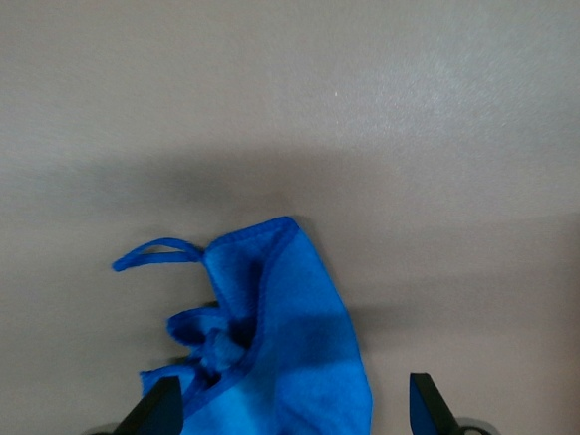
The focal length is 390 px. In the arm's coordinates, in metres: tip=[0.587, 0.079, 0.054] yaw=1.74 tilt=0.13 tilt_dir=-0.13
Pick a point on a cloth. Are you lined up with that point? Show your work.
Cloth: at (289, 370)
Spot straight below the gripper: (303, 333)
Gap right in the picture ≈ -0.008 m
Gap up in the picture ≈ -0.021 m
Picture right, in the arm's axes = (cos(yaw), sin(yaw)) = (cos(1.74), sin(1.74)) = (-0.168, 0.986)
Picture up, in the arm's axes = (-sin(yaw), cos(yaw)) = (-0.986, -0.168)
Move = gap right × picture right + gap up × picture up = -0.008 × (-0.168, 0.986) + (-0.021) × (-0.986, -0.168) = (0.022, -0.004) m
Target = tip + move = (0.587, 0.079) + (0.022, -0.004) = (0.609, 0.075) m
Distance to move = √(0.022² + (-0.004)²) = 0.022 m
Lined up (within 0.02 m)? 0.022 ≥ 0.02, so no
